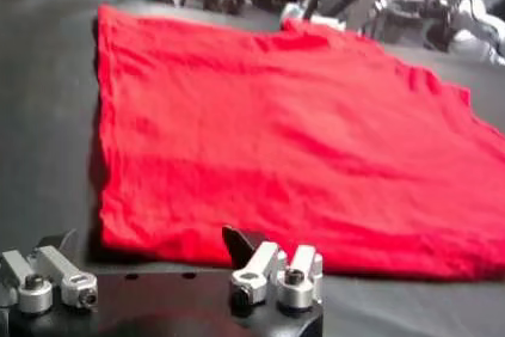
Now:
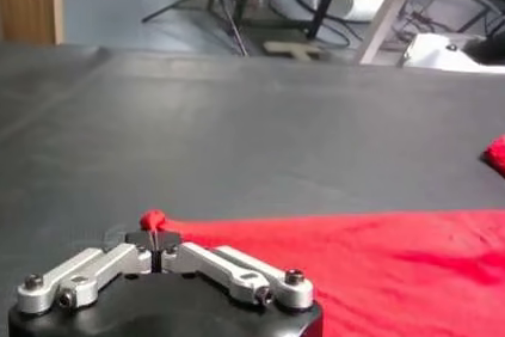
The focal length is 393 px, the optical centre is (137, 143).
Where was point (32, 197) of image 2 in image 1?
[86, 43]
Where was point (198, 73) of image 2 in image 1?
[180, 15]
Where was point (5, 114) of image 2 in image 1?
[66, 14]
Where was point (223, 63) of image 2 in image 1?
[196, 13]
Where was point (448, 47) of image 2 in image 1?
hidden
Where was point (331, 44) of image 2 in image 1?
hidden
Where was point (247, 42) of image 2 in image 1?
hidden
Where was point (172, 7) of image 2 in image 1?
hidden
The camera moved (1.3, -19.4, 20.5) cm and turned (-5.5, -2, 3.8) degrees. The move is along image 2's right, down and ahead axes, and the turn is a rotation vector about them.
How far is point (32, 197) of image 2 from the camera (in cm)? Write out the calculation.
Same point in image 1: (86, 43)
Lens distortion: small
With the camera's turn undone = (86, 43) rotated by (5.5, 2, -3.8) degrees = (91, 6)
Disparity in y = 6 − 197 = -191 px
Pixels from centre = 6 − 143 = -137 px
Depth = (focal length × move down − pixels from centre × move ahead) ÷ disparity = (393 × (-19.4) − (-137) × 20.5) ÷ (-191) = (-7624.2 − (-2808.5)) ÷ (-191) = -4815.7 ÷ (-191) = 25.2 cm
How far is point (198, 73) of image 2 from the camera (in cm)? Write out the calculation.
Same point in image 1: (180, 15)
Lens distortion: small
With the camera's turn undone = (180, 15) rotated by (5.5, 2, -3.8) degrees = (186, -32)
Disparity in y = -32 − 73 = -105 px
Pixels from centre = -32 − 143 = -175 px
Depth = (focal length × move down − pixels from centre × move ahead) ÷ disparity = (393 × (-19.4) − (-175) × 20.5) ÷ (-105) = (-7624.2 − (-3587.5)) ÷ (-105) = -4036.7 ÷ (-105) = 38.4 cm
